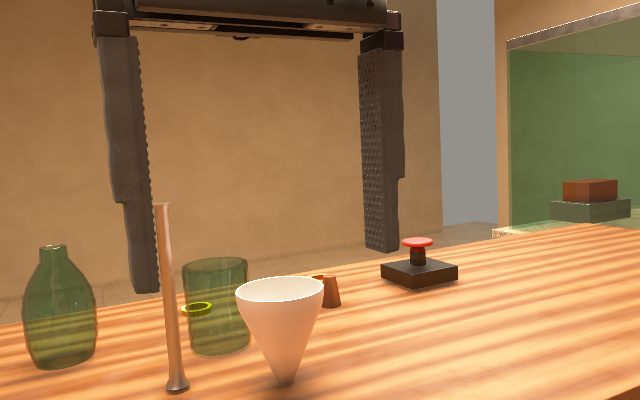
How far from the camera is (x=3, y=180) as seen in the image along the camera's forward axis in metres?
4.014

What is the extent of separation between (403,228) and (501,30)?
7.950 ft

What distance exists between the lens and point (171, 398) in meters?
0.570

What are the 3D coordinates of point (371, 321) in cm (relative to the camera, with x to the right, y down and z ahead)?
(8.4, 19.8, 78.3)

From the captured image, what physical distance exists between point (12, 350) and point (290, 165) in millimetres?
4423

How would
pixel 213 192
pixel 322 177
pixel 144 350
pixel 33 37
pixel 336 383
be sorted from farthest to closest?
pixel 322 177 > pixel 213 192 > pixel 33 37 > pixel 144 350 > pixel 336 383

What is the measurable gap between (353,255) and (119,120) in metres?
4.911

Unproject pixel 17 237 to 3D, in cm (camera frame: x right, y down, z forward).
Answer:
(-257.1, 31.9, 408.6)

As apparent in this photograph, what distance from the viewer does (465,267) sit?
1084mm

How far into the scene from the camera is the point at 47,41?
4.081m

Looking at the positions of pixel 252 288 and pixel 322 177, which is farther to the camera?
pixel 322 177

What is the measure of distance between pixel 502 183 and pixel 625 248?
381.4cm

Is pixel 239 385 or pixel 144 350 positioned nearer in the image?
pixel 239 385

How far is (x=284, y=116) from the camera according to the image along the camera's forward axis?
5057 mm

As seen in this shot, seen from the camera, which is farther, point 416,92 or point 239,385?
point 416,92

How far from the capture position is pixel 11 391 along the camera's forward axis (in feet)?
2.002

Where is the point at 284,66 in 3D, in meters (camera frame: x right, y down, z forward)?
(-0.371, -1.393, 5.018)

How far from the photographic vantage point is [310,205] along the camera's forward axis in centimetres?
526.1

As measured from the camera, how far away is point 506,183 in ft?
15.669

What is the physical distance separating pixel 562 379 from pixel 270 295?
1.195ft

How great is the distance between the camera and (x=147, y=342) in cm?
74.8

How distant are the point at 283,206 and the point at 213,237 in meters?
0.805

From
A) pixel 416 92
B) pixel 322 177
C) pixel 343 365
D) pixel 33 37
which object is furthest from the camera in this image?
pixel 416 92
